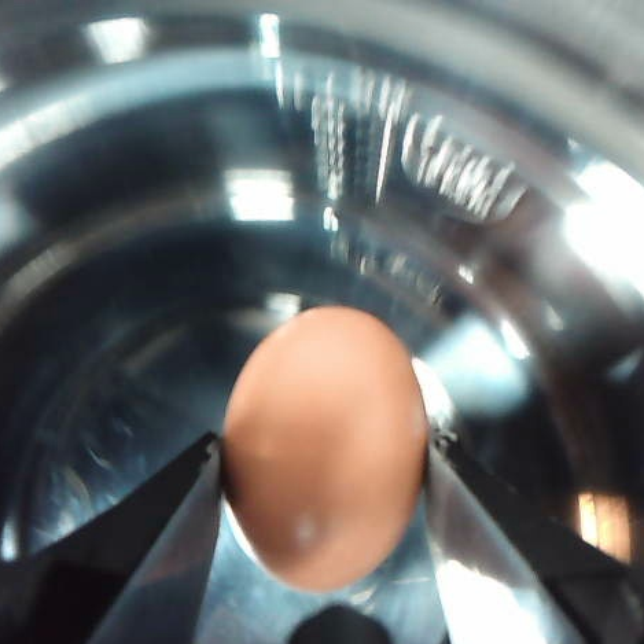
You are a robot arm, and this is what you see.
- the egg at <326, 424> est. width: 4.0 cm.
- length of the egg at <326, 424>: 5.7 cm.
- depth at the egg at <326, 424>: 11.4 cm.
